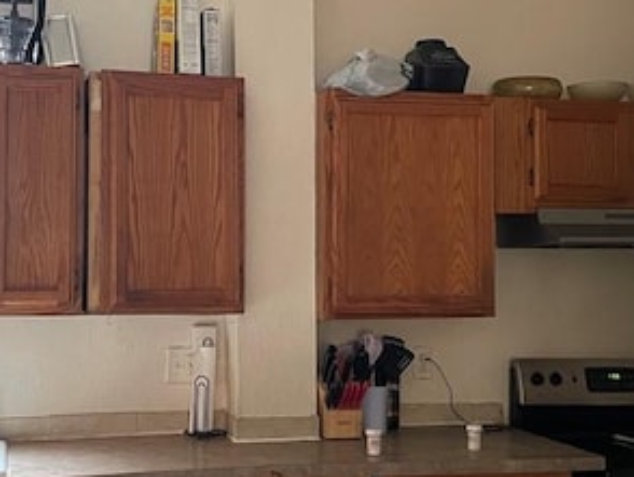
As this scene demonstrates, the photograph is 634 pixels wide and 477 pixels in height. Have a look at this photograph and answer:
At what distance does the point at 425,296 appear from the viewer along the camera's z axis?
3116 millimetres

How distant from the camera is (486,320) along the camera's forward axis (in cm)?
349

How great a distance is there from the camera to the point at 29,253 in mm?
2843

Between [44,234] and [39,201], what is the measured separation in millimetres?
94

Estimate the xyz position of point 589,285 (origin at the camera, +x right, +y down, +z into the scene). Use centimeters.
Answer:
(99, 17, 360)

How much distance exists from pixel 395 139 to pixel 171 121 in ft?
2.31

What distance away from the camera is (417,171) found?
10.2 ft

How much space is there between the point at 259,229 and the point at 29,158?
0.73 meters

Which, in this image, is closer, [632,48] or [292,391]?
[292,391]

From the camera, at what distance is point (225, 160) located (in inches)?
117

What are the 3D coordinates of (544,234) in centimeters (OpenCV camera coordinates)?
(73, -1, 320)

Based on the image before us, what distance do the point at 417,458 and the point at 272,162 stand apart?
3.28ft

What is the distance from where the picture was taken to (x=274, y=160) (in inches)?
123

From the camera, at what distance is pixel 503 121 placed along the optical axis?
3.21 metres

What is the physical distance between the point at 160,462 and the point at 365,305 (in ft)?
2.58

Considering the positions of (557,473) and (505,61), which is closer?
(557,473)

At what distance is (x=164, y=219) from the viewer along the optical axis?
114 inches

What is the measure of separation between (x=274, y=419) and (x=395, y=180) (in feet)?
2.74

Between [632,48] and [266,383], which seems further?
[632,48]

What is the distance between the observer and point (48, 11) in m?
3.11

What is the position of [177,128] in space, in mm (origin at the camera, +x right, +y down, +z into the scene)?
(-412, -326, 2925)
